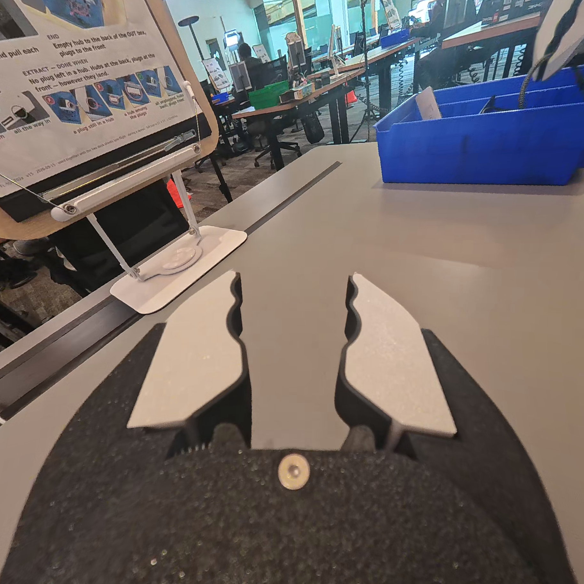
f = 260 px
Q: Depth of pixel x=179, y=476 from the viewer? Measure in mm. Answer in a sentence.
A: Measured from the camera, pixel x=179, y=476 is 48 millimeters away.
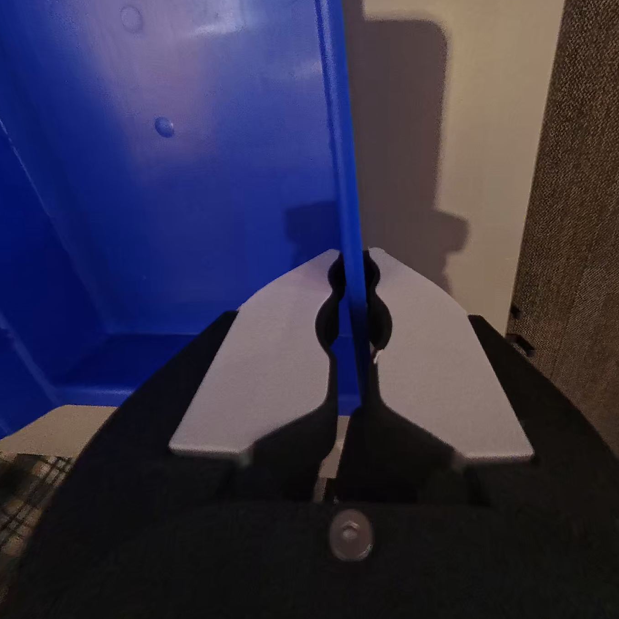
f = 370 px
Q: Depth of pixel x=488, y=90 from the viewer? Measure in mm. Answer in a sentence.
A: Measured from the camera, pixel x=488, y=90 is 144 millimeters away.
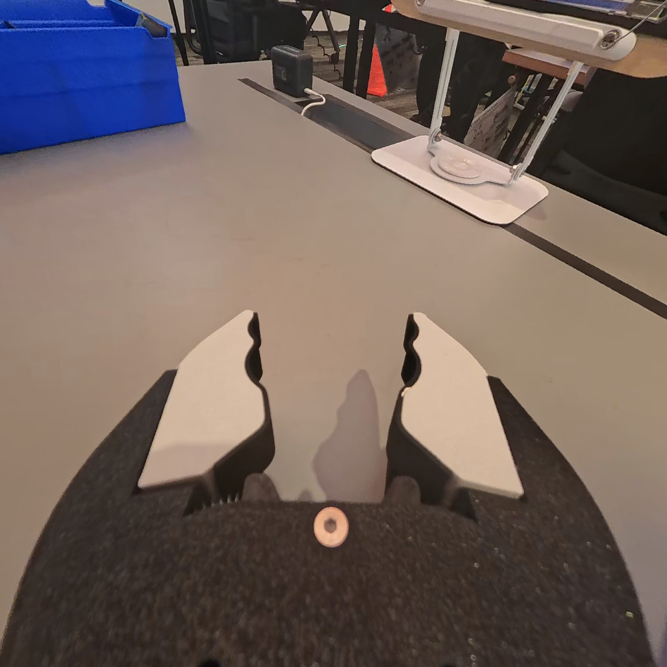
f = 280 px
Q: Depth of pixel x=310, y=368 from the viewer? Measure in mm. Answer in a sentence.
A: Measured from the camera, pixel x=310, y=368 is 204 millimeters away.
